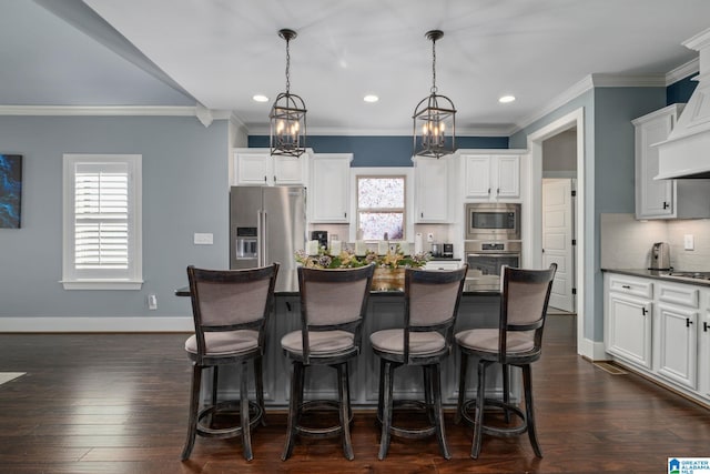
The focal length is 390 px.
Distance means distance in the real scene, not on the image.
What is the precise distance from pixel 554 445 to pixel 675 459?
0.59 meters

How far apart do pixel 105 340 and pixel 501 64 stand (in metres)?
5.13

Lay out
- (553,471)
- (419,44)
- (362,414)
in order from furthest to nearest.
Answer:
(419,44), (362,414), (553,471)

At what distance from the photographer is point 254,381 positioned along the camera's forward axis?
8.52 ft

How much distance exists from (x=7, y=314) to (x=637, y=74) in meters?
7.49

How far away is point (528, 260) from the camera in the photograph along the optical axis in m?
5.01

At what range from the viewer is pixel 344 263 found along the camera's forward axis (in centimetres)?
263

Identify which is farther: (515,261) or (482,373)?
(515,261)

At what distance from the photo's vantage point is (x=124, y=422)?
8.23 feet

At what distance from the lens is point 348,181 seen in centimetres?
530

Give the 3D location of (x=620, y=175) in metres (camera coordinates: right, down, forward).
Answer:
(2.56, -0.59, 3.74)

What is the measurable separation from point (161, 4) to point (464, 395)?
126 inches

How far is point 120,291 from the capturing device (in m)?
4.86

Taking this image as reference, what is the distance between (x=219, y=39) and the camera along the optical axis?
3.02 metres

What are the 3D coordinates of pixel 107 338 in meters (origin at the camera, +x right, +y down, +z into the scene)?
(-2.95, 1.20, 4.62)

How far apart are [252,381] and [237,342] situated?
2.35ft

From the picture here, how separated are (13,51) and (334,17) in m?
3.45

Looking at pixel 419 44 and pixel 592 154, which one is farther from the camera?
pixel 592 154

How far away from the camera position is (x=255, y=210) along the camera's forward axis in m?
4.88

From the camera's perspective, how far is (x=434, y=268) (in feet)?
16.5

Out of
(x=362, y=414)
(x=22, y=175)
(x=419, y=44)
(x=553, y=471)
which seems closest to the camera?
(x=553, y=471)

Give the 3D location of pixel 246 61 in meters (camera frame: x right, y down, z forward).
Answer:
(-0.95, -1.55, 3.42)
